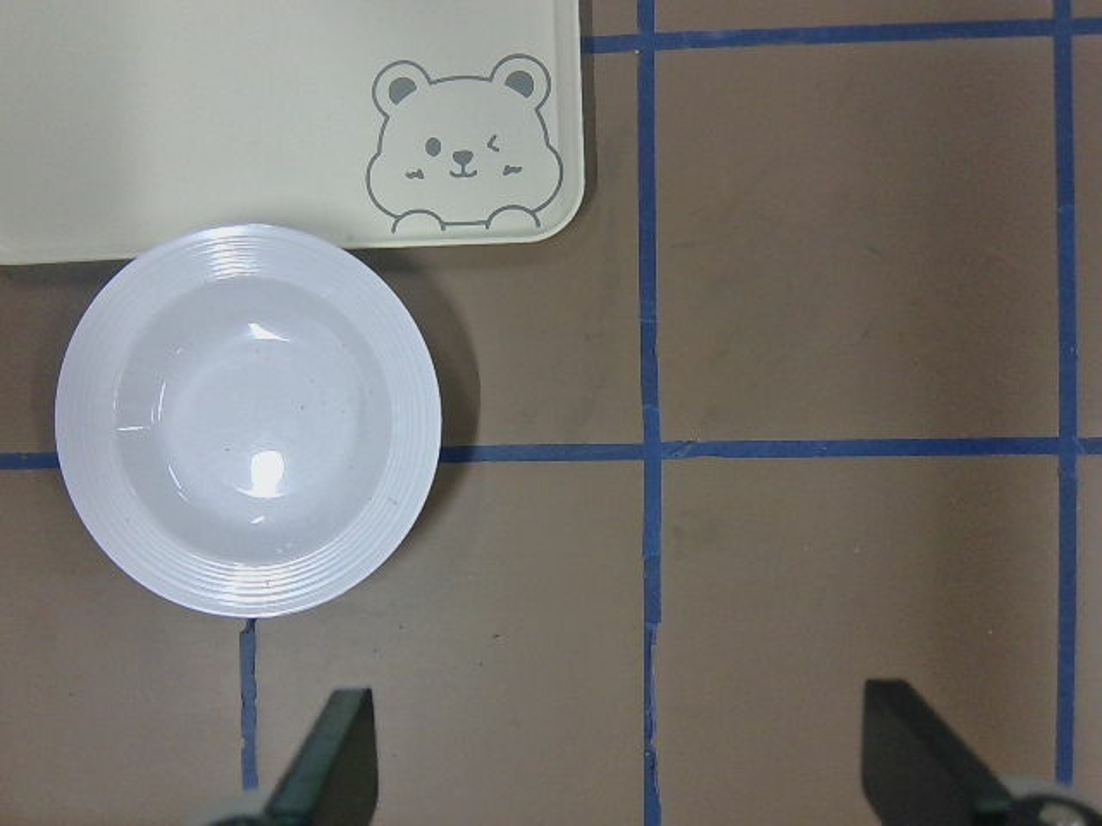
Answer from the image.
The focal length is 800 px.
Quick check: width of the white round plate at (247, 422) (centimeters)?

22.0 centimeters

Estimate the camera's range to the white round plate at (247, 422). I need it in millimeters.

476 millimeters

